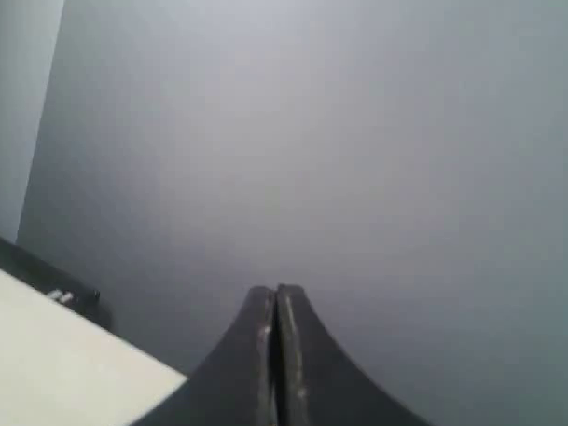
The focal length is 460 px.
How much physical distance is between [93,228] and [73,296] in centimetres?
16.2

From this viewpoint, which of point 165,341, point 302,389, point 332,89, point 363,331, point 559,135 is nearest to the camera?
point 302,389

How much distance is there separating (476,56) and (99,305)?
94.6cm

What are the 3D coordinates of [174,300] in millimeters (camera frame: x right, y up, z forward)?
(-241, -193, 1023)

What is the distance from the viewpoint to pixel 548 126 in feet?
2.299

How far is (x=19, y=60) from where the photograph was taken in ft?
3.622

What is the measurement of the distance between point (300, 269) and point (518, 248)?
0.377m

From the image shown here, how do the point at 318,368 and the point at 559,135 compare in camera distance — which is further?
the point at 559,135

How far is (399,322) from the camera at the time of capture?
85.9 cm

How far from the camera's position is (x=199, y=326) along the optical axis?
1015 millimetres

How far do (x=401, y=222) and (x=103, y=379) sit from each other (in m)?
0.533

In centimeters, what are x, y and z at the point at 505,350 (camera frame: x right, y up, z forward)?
(38.1, -23.5, 81.1)

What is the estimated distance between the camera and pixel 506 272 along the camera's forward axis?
0.775m

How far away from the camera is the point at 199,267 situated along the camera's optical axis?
980 mm

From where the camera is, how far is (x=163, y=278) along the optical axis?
102.2 cm

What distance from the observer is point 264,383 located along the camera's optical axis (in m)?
0.075

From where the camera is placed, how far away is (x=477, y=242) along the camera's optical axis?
0.778 meters

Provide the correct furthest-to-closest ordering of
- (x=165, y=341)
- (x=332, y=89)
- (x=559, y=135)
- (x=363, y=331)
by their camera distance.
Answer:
(x=165, y=341) > (x=363, y=331) > (x=332, y=89) > (x=559, y=135)

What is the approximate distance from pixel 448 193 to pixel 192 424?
0.768m

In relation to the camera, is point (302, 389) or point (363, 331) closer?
point (302, 389)

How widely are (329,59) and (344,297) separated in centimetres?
43.9

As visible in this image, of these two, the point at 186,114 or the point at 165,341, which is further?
the point at 165,341

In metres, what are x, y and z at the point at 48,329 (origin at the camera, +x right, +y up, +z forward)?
(-0.369, -0.182, 0.729)
